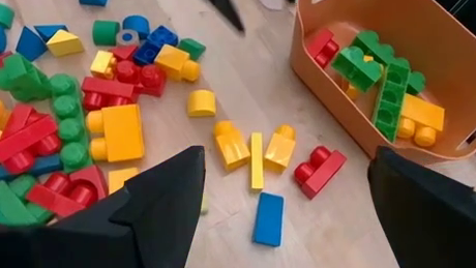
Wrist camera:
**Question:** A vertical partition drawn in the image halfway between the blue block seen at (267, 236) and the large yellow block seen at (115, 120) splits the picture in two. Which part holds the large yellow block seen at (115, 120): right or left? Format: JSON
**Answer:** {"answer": "left"}

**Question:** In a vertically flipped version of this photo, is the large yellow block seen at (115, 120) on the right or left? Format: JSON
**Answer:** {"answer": "left"}

